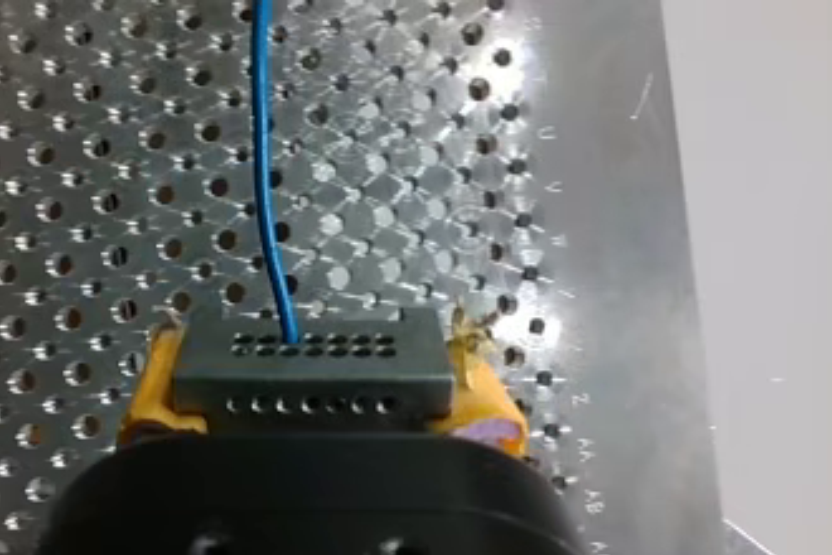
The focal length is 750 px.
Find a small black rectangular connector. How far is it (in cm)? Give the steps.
Location: (361, 379)
Opposite edges: (174, 380), (451, 367)
Apparent span = √((451 - 174)² + (380 - 367)²) = 277 px
Actual span ≈ 4.2 cm
Depth = focal length · actual span / apparent span = 750 · 4.2 / 277 = 11.4 cm
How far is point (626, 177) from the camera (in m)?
0.285
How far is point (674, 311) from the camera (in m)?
0.287
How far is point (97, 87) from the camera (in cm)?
27.7
